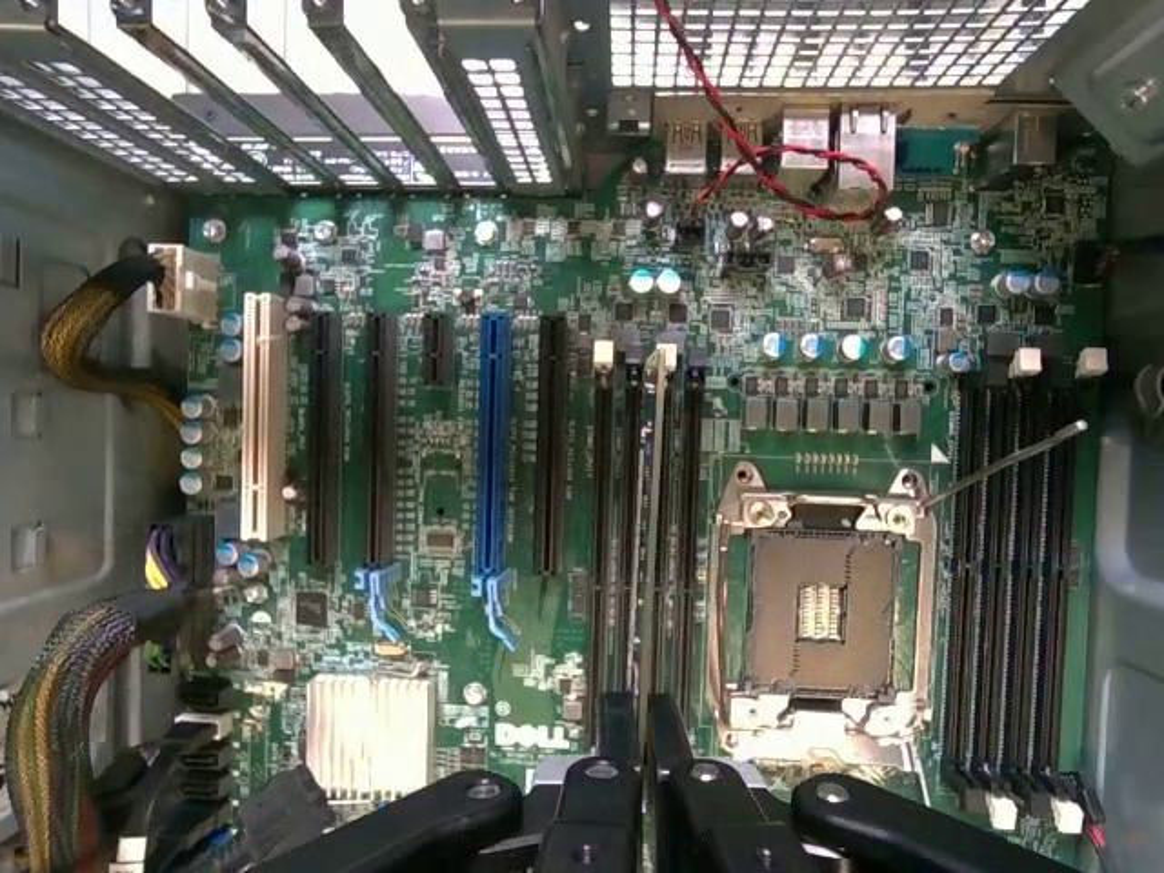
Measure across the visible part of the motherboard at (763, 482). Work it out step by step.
Real size ≈ 31.8 cm
Endpoints: (182, 452), (1090, 499)
Apparent size = √((1090 − 182)² + (499 − 452)²) = 909 px
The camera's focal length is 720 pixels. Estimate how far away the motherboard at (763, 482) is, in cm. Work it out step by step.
Depth = focal length × real size ÷ apparent size = 720 × 31.8 ÷ 909 = 25.2 cm
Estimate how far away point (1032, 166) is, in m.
0.221
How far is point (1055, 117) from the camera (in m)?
0.216
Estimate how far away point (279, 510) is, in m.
0.255
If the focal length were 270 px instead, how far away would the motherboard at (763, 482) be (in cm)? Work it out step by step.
Depth = focal length × real size ÷ apparent size = 270 × 31.8 ÷ 909 = 9.4 cm
